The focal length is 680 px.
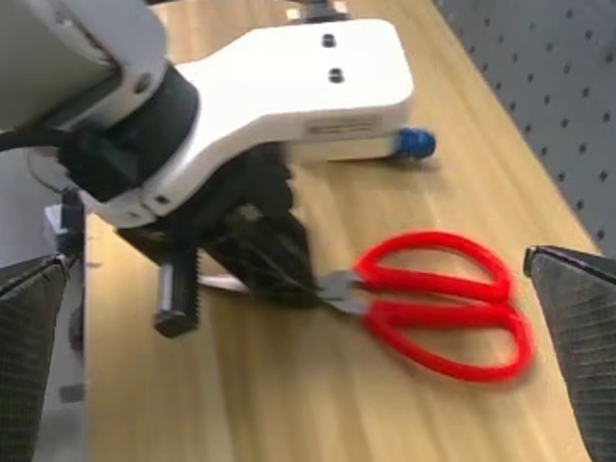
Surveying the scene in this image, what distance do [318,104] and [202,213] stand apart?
0.188 feet

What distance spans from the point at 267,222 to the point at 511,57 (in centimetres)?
28.5

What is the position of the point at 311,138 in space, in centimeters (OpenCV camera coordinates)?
(0.1, -3.1, 22.4)

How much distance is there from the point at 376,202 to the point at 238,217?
136 millimetres

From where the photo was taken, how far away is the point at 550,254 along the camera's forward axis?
0.350ft

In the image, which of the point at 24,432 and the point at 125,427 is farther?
the point at 125,427

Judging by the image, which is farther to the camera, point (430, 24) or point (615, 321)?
point (430, 24)

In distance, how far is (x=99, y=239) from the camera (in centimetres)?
30.1

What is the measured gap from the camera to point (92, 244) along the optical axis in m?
0.298

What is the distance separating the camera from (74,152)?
0.205 meters

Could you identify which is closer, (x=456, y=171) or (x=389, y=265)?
(x=389, y=265)

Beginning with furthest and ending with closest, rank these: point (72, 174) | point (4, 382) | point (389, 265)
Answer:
1. point (389, 265)
2. point (72, 174)
3. point (4, 382)

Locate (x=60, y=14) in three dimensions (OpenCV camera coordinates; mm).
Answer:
(-69, -60, 179)

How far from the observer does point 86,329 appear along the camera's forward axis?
269mm

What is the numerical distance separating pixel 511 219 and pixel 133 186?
0.246 m

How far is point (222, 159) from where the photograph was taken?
0.220m

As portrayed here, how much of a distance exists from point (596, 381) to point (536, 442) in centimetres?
22.1

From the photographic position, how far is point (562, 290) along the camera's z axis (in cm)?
10.1

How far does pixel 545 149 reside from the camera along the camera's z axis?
44.1 centimetres

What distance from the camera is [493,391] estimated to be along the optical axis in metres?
0.305

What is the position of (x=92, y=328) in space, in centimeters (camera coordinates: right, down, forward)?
(-8.8, 4.0, 26.9)

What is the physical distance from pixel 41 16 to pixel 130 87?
0.117 feet

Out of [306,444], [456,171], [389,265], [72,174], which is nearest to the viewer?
[72,174]
